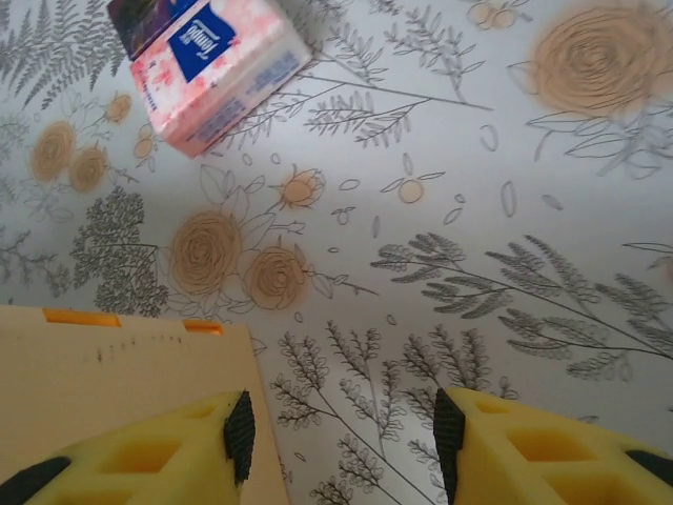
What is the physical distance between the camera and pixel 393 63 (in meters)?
0.172

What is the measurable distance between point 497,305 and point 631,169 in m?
0.060

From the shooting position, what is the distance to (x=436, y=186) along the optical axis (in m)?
0.153

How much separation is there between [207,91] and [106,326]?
11.2cm

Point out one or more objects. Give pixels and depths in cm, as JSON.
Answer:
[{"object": "flat box panel", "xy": [115, 389], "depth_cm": 9.8}]

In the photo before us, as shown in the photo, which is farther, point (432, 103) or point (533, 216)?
point (432, 103)

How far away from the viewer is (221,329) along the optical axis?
0.149 m

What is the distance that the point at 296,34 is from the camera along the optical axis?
0.171 meters

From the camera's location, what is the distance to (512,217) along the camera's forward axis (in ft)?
0.459

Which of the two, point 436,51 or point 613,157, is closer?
point 613,157

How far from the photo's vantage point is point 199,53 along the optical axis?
177 millimetres

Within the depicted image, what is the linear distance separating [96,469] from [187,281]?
5.30 inches

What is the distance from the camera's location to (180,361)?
0.396 ft

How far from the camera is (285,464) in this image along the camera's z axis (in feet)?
0.496

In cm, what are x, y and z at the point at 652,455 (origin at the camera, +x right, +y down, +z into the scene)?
(4.7, 3.1, 6.1)

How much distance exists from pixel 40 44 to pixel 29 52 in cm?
1.1

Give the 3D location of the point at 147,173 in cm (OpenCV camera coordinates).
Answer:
(-10.1, -4.2, 21.5)

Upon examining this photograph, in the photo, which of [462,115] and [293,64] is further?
[293,64]
